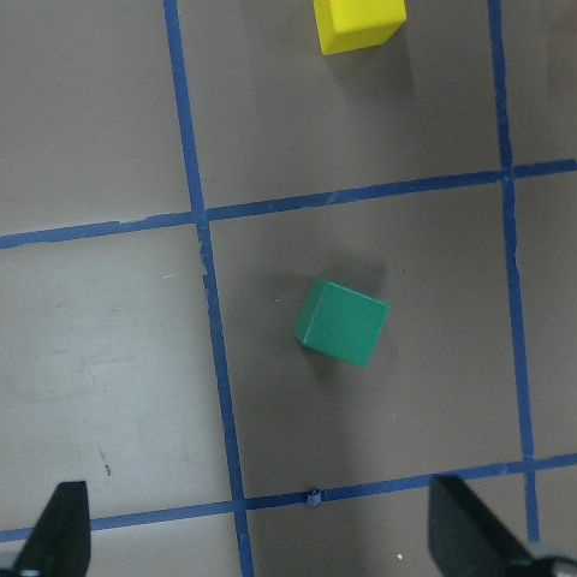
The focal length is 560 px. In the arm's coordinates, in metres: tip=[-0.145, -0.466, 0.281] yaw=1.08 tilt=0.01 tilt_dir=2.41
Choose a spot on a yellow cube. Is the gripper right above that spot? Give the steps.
Yellow cube: at (350, 24)
Where the gripper would land: (226, 329)
Offset right in the picture ≈ 0.085 m
Offset up in the picture ≈ 0.216 m
Picture right, in the arm's axes = (cos(yaw), sin(yaw)) = (cos(1.08), sin(1.08)) = (0.471, 0.882)
Picture up, in the arm's axes = (-sin(yaw), cos(yaw)) = (-0.882, 0.471)
Move = offset right · picture right + offset up · picture up = 0.085 · (0.471, 0.882) + 0.216 · (-0.882, 0.471) = (-0.150, 0.177) m
Target = tip + move = (-0.145, -0.466) + (-0.150, 0.177) = (-0.295, -0.289) m
Length of the move = √((-0.150)² + 0.177²) = 0.232 m
Lined up (within 0.02 m)? 0.232 ≥ 0.02, so no
